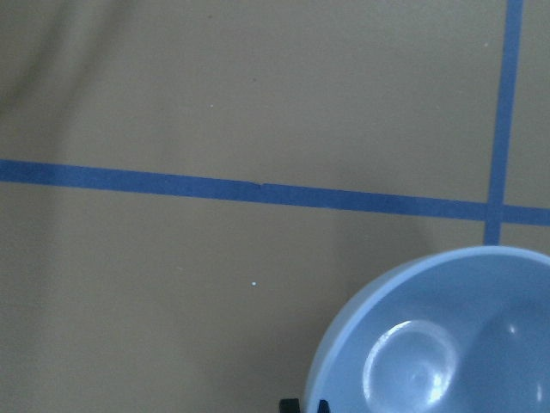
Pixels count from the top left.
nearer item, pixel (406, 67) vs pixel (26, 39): pixel (26, 39)
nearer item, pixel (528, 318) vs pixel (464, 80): pixel (528, 318)
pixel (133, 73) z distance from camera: 19.1 centimetres
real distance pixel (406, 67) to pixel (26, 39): 18.9 centimetres
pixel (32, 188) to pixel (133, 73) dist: 7.1 centimetres
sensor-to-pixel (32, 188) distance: 18.5 centimetres
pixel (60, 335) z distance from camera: 18.9 centimetres
